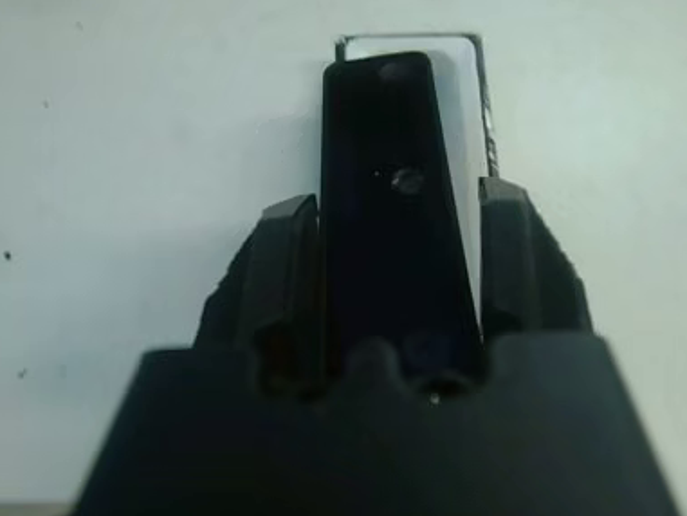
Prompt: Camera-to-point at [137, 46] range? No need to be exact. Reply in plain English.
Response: Close to 20 cm.

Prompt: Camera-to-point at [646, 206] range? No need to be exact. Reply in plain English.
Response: Close to 18 cm.

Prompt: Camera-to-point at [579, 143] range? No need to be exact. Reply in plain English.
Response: Close to 18 cm.

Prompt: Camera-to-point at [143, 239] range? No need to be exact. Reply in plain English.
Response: Close to 18 cm.

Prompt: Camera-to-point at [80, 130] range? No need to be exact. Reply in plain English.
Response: Close to 19 cm.

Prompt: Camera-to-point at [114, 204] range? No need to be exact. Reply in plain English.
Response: Close to 18 cm.

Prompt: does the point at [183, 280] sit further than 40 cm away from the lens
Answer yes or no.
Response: No.

